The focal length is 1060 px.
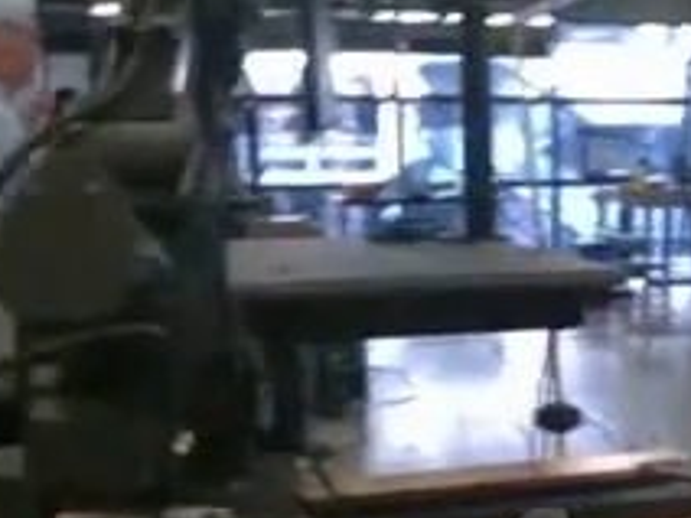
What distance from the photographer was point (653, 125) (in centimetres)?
483.1

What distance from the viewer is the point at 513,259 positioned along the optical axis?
48.34 inches

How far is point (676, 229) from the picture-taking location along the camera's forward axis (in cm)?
483.0

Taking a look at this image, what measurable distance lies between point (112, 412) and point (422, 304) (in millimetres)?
641

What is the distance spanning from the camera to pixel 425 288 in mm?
1084

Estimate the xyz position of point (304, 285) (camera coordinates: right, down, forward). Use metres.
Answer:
(-0.033, 0.027, 1.053)

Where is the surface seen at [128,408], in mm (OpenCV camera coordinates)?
(-88, 64, 470)

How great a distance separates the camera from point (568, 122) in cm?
489.7

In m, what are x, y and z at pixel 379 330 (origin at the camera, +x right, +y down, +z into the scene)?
(0.038, 0.073, 1.078)

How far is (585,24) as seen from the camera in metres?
4.857

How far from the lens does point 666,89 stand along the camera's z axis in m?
4.809

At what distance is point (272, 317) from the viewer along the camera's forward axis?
1.039 metres

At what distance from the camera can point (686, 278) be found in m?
4.826
